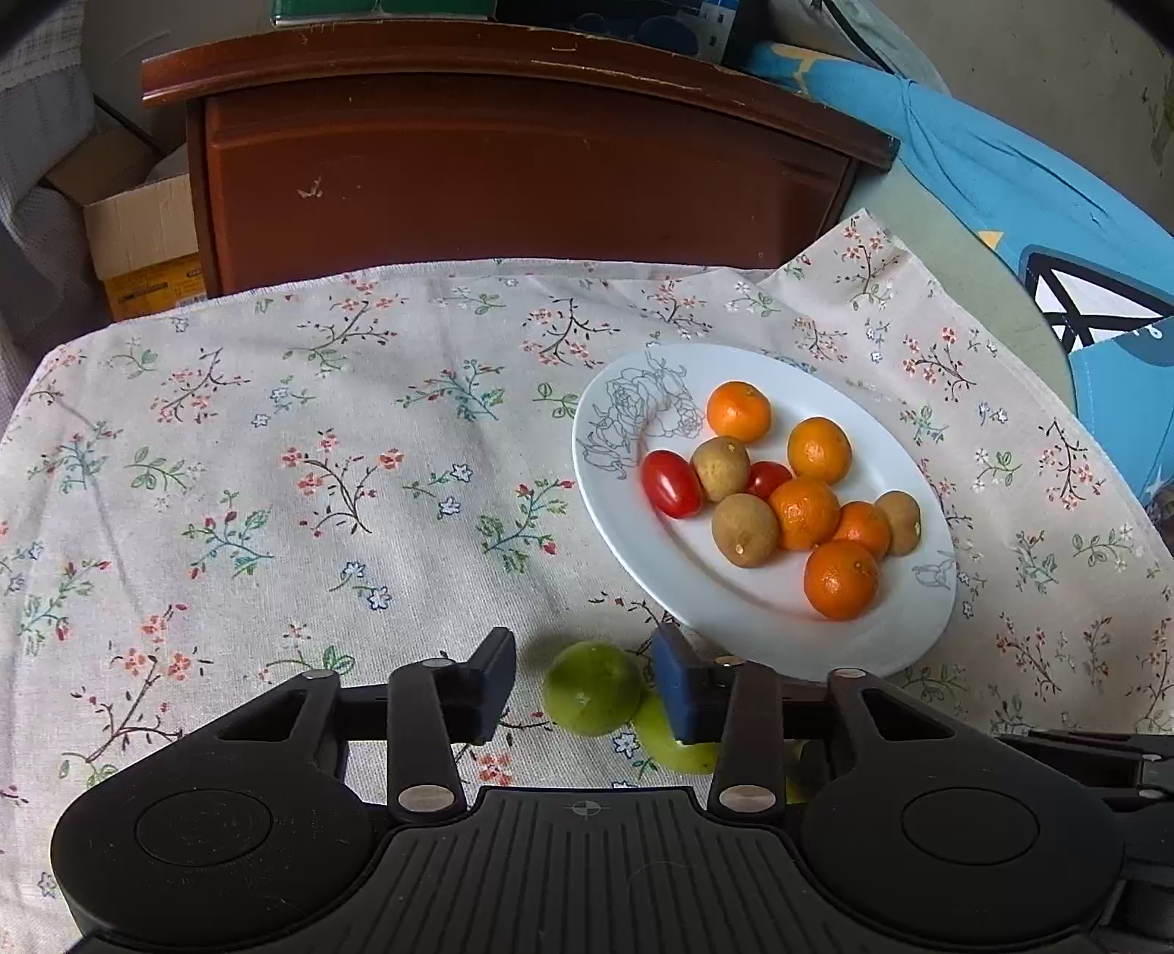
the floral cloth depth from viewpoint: 7.6 inches
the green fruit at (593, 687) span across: 1.1 inches
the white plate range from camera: 10.4 inches
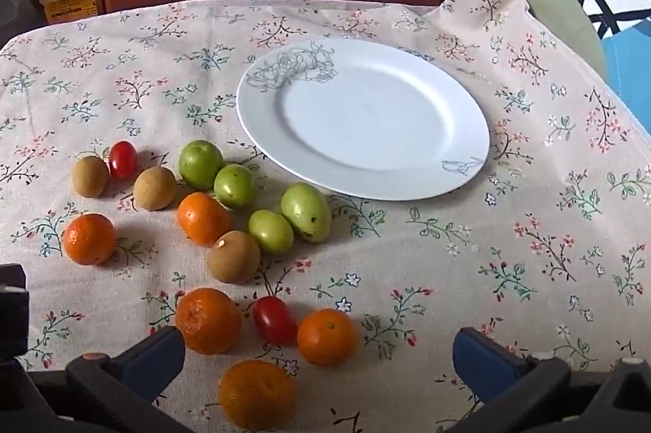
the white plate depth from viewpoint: 12.8 inches
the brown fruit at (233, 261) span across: 1.1 inches
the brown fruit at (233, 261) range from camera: 8.6 inches
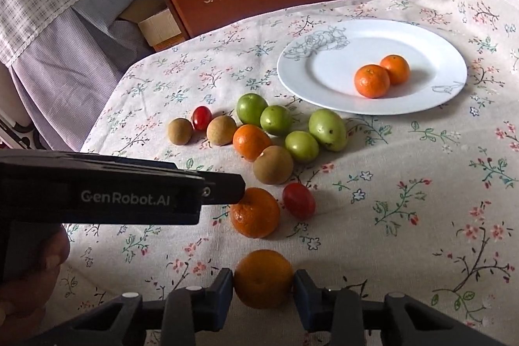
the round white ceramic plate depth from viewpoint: 11.4 inches
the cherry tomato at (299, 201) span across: 1.0 inches
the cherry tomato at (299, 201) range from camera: 7.4 inches
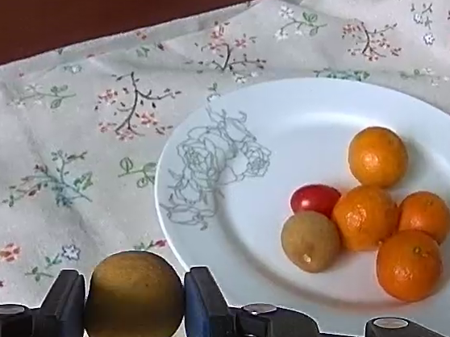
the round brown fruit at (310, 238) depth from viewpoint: 10.4 inches
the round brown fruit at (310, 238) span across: 1.1 inches
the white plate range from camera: 13.2 inches
